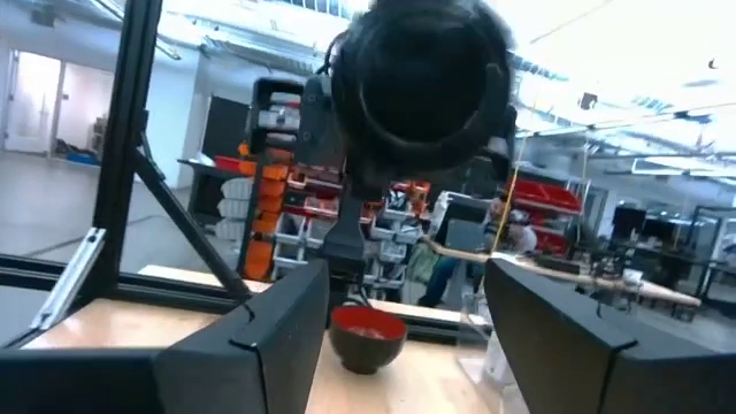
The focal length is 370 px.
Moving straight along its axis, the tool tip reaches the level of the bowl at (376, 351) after 29.7 cm.
